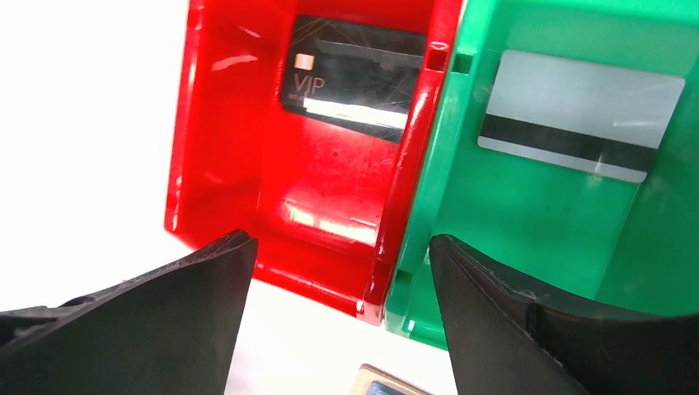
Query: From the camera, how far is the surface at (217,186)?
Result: Roughly 8.3 inches from the viewpoint.
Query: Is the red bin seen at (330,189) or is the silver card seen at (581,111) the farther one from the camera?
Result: The red bin is farther.
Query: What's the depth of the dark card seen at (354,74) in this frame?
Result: Approximately 8.3 inches.
